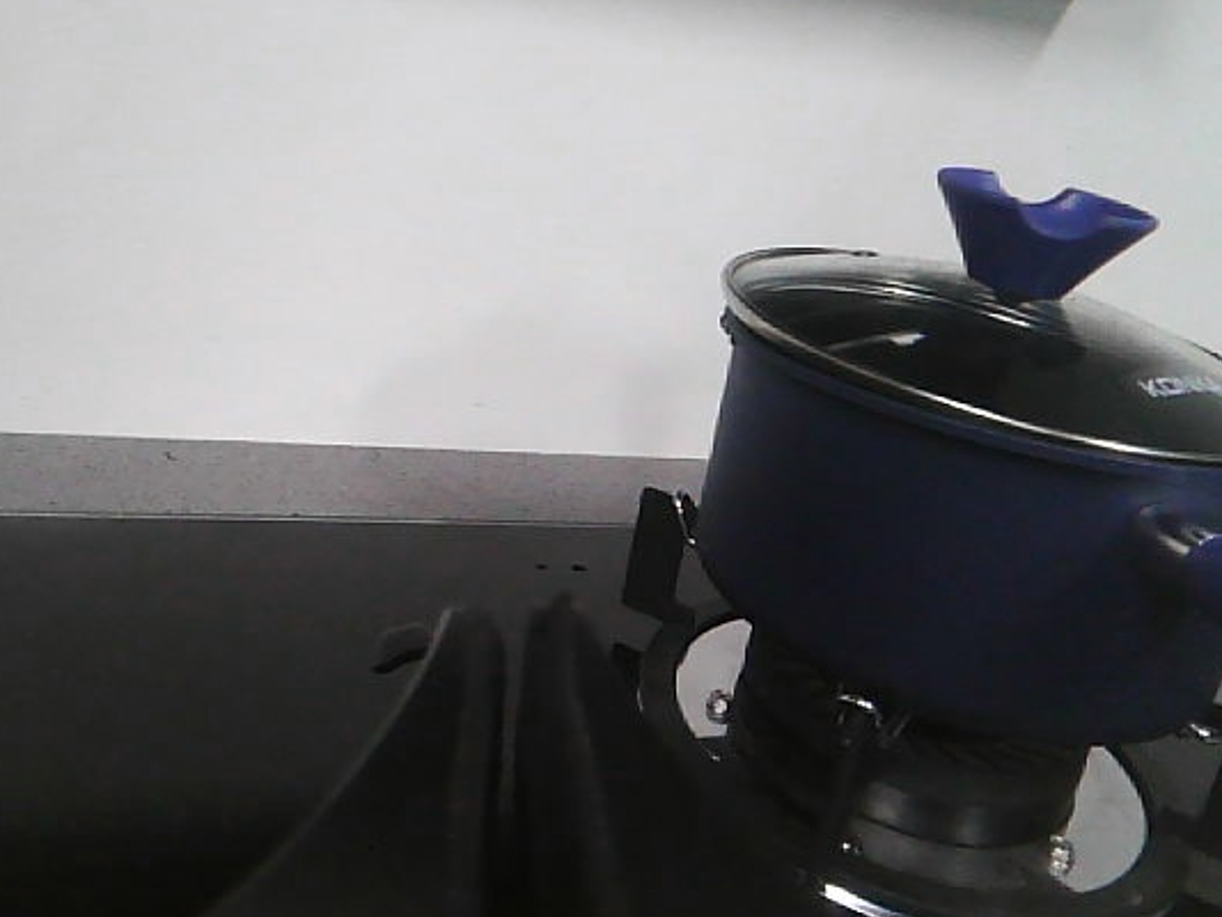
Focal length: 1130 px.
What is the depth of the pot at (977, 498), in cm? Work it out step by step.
Physical size ≈ 14.4 cm
Edge pixels: (960, 726), (1003, 189)
Apparent size = √((1003 - 960)² + (726 - 189)²) = 539 px
Depth = focal length × physical size / apparent size = 1130 × 14.4 / 539 = 30.2 cm
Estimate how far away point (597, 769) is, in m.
0.081
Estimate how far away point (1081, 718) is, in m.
0.289
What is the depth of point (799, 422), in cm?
30.9
